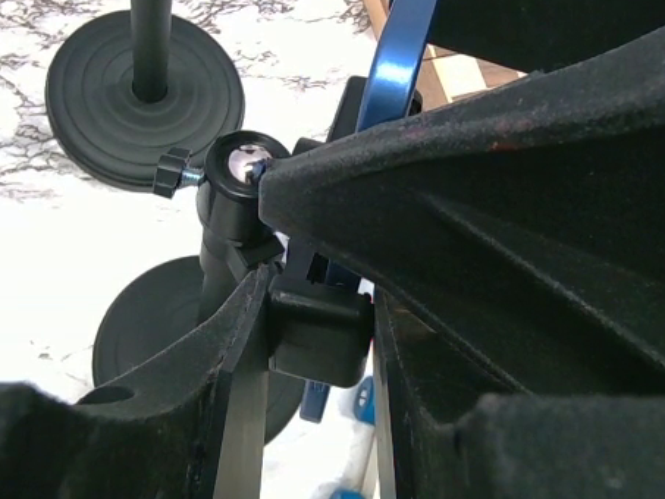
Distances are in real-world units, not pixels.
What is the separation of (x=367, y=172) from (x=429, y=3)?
3.8 centimetres

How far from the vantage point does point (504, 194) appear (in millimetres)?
78

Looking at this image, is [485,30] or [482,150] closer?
[482,150]

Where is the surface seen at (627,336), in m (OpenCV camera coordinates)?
(0.040, 0.012, 0.077)

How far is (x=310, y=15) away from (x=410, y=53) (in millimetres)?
322

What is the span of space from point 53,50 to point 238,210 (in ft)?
0.777

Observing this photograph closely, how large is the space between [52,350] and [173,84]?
0.161 metres

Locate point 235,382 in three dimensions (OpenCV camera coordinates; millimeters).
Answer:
(-14, 19, 85)

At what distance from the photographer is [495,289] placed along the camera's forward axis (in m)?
0.090

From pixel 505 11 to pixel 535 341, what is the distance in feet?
0.305

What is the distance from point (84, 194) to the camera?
326mm

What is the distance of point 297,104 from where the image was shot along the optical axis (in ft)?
1.228

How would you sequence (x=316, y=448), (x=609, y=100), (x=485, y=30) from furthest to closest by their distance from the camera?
1. (x=316, y=448)
2. (x=485, y=30)
3. (x=609, y=100)

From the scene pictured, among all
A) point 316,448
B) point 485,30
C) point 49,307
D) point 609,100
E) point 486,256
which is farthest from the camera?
point 316,448

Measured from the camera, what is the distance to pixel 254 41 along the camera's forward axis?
1.225 feet

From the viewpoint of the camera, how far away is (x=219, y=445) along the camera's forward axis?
0.246 ft

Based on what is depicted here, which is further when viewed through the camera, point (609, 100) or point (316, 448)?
point (316, 448)

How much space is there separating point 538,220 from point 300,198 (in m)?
0.040

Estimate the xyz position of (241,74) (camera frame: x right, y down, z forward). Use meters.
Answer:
(-0.059, -0.113, 0.367)

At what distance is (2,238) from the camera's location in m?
0.310

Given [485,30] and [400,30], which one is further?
[485,30]

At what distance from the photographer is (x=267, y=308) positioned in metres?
0.122

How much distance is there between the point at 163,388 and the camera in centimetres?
7.9
